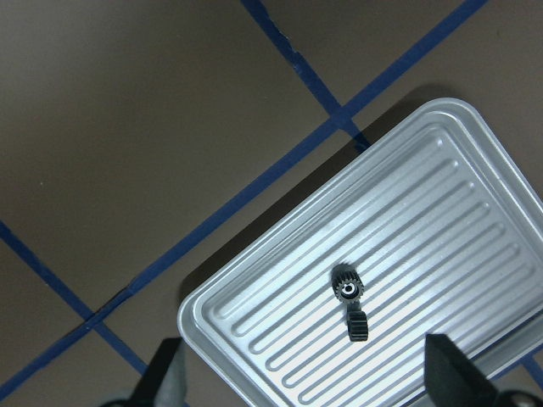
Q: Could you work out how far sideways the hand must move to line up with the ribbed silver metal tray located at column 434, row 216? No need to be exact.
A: Right: 10 centimetres.
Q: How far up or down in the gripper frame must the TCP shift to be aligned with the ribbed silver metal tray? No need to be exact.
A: Up: 3 centimetres.
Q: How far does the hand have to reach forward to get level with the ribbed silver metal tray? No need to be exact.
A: 13 centimetres.
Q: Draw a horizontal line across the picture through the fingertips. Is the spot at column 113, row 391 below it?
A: Yes.
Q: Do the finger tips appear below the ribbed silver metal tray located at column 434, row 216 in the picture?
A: Yes.
